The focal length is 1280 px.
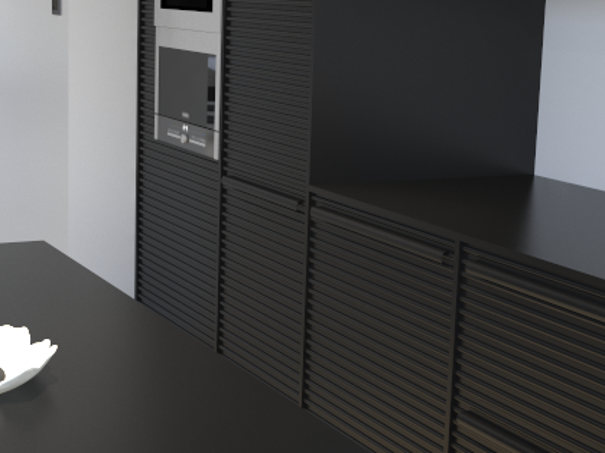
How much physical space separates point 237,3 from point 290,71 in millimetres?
432

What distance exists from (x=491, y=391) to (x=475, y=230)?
0.39 meters

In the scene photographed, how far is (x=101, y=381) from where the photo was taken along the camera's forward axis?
1.84 meters

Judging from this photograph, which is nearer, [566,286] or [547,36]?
[566,286]

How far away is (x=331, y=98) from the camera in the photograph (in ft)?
12.2

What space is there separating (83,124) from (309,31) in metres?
1.44

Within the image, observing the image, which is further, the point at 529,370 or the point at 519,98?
the point at 519,98

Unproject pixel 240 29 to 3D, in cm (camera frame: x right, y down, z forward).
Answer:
(-20, -63, 408)

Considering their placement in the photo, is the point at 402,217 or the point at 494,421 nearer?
the point at 494,421

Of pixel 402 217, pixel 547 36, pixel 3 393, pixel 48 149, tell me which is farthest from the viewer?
pixel 48 149

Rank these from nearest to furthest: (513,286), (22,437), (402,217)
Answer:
(22,437) < (513,286) < (402,217)

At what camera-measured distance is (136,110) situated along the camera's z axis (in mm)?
4938

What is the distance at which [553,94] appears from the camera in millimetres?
3998

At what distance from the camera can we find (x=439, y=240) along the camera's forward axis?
315 centimetres

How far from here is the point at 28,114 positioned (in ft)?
17.5

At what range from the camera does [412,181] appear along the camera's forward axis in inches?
152

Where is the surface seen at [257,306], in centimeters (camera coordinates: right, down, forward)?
(-14, 26, 410)

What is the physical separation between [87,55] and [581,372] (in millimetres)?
2687

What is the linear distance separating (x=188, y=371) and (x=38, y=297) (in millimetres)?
515

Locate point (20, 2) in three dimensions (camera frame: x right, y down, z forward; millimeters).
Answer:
(-1183, -943, 5341)

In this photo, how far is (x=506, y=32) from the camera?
13.0 feet

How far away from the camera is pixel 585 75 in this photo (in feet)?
12.7

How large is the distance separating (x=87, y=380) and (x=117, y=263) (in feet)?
10.5
